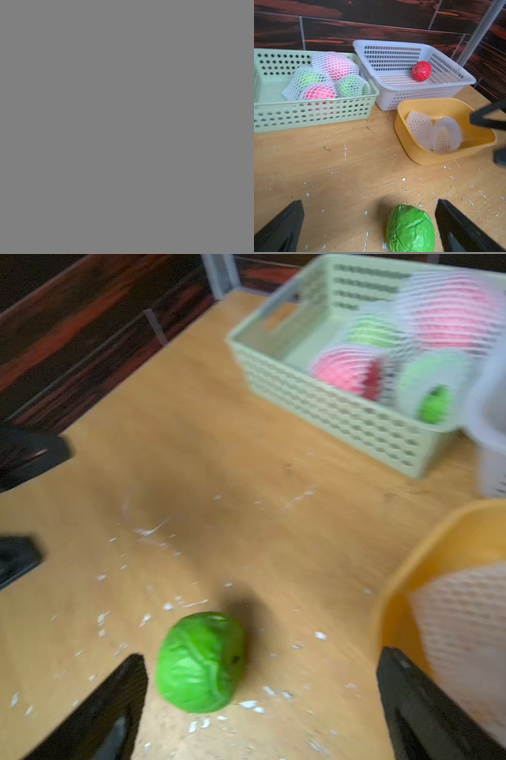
The depth at the yellow tub at (402, 128) is 33.6 centimeters.
How much farther the spot at pixel (325, 79) is than the spot at pixel (420, 197) from the camera: 7.5 centimeters.
The distance of the spot at pixel (325, 79) from the spot at pixel (420, 197) is about 34.4 centimeters.
The depth offset of the spot at pixel (406, 11) relative to the spot at pixel (286, 144) is 18.7 centimeters.
The additional distance from the camera to the spot at pixel (400, 71), beyond the spot at pixel (359, 138), is 25.3 centimeters.
The estimated distance from the yellow tub at (402, 128) to the spot at pixel (286, 144) is 25.8 centimeters.
In the real scene, the spot at pixel (359, 138) and the spot at pixel (258, 149) are separated by 21.0 centimeters, point to point.
